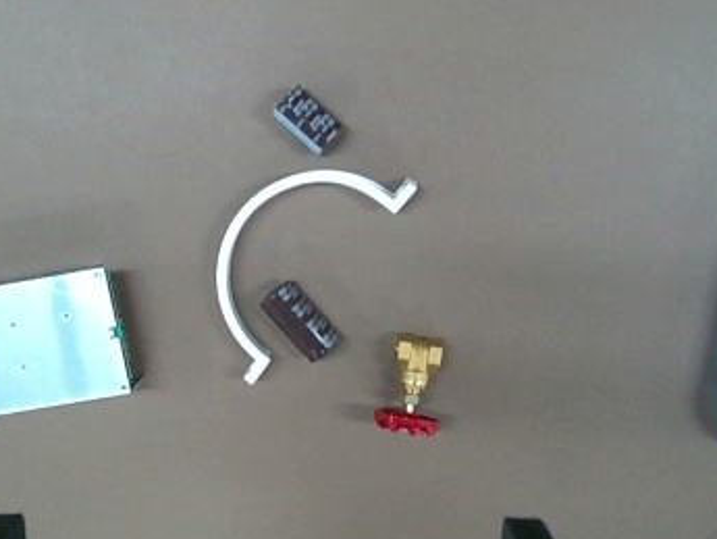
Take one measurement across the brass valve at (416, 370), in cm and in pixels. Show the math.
Real size ≈ 5.8 cm
Edge pixels: (409, 412), (422, 339)
Apparent size = √((422 − 409)² + (412 − 339)²) = 74 px
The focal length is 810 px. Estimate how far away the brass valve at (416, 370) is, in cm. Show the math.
Distance = focal length × real size ÷ apparent size = 810 × 5.8 ÷ 74 = 63.5 cm
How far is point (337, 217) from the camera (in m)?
0.630
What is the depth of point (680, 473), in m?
0.654
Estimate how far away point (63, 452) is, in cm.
66.2
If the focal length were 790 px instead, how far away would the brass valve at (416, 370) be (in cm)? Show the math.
Distance = focal length × real size ÷ apparent size = 790 × 5.8 ÷ 74 = 61.9 cm
